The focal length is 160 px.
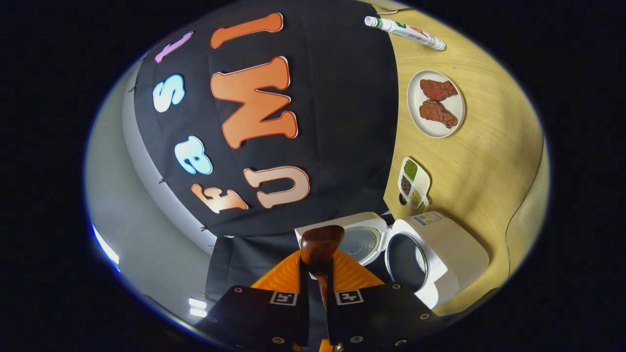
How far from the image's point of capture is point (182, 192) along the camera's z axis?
0.79m

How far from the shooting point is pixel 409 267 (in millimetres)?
327

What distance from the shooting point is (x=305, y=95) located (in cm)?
48.9

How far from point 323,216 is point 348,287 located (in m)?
0.96

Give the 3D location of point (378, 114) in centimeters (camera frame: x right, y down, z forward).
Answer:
(26.6, -30.4, 55.7)

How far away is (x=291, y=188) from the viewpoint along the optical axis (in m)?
0.82

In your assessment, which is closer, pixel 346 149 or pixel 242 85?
pixel 242 85

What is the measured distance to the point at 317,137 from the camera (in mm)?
621

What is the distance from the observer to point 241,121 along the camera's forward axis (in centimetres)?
52.9

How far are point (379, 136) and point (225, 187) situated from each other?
84.8 centimetres

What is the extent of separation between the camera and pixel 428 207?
0.41 m

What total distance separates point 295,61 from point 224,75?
0.885 ft

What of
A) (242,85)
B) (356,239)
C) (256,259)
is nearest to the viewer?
(356,239)

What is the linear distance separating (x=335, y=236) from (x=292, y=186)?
72.7 centimetres

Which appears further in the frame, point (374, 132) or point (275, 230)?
point (275, 230)

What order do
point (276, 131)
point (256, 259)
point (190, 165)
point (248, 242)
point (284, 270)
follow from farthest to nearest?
1. point (248, 242)
2. point (256, 259)
3. point (190, 165)
4. point (276, 131)
5. point (284, 270)

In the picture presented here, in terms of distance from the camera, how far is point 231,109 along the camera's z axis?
0.49 meters

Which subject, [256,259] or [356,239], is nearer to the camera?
[356,239]

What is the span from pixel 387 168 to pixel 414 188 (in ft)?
1.05

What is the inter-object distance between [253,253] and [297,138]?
0.93m

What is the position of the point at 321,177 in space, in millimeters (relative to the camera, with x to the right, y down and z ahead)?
(36, -7, 784)

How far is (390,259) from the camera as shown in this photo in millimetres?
376

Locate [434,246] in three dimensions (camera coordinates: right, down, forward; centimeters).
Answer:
(22.8, 14.5, 20.3)
